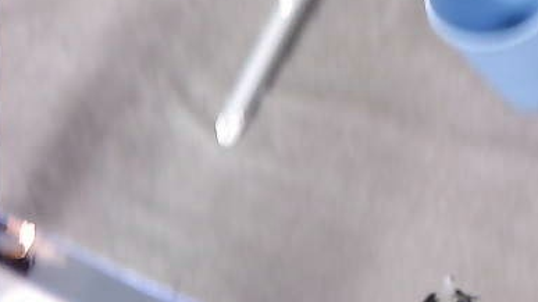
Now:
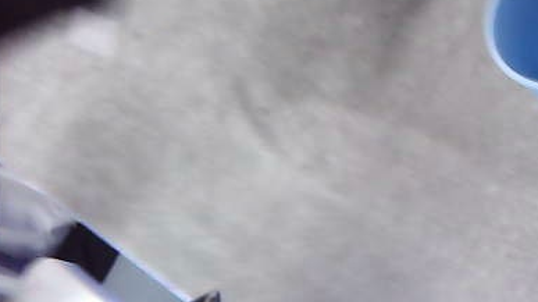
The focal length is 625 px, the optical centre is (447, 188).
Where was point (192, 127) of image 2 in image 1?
[129, 120]
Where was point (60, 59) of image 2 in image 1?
out of view
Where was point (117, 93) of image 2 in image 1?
[44, 94]
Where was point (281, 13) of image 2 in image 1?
[216, 11]
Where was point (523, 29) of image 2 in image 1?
[455, 5]
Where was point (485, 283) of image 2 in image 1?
[429, 232]
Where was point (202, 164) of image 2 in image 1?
[142, 154]
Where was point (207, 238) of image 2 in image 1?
[153, 222]
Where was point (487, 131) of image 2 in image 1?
[421, 104]
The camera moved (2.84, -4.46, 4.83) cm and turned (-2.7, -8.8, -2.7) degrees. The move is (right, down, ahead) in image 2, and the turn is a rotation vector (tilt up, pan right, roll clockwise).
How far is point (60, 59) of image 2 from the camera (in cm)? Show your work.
Match in image 1: out of view, so can't triangulate
Depth ≈ 64.3 cm
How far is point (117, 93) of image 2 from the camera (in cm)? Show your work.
Match in image 1: (44, 94)
Lens distortion: small
Corrected for the turn = (44, 94) rotated by (2.7, 8.8, 2.7) degrees = (171, 57)
Disparity in x = 171 − 117 = 54 px
Pixels from centre = 171 − 447 = -276 px
Depth = (focal length × move right − pixels from centre × move ahead) / disparity = (625 × 2.84 − (-276) × 4.83) / 54 = (1775 − (-1333.08)) / 54 = 3108.08 / 54 = 57.6 cm
